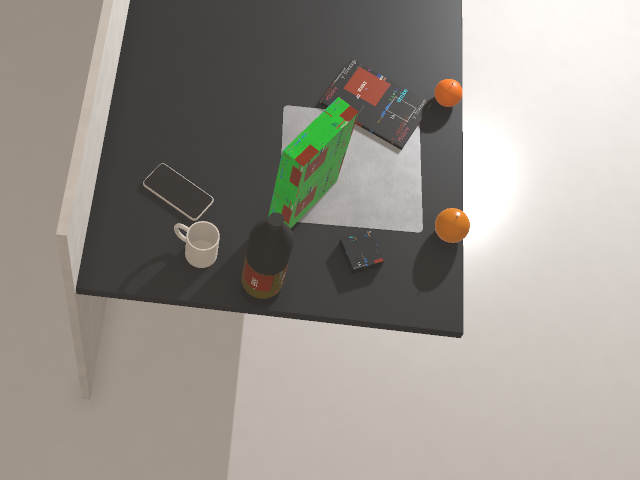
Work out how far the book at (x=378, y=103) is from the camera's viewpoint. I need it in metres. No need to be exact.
About 2.5 meters
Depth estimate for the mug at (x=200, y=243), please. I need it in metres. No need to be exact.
About 2.3 meters
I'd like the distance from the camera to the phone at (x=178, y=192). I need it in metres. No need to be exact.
About 2.3 meters
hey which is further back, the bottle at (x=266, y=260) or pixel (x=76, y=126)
Pixel (x=76, y=126)
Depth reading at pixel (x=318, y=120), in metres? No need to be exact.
About 2.1 meters
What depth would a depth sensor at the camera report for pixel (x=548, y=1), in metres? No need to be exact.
About 3.7 meters
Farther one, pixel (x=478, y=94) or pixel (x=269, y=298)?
Pixel (x=478, y=94)
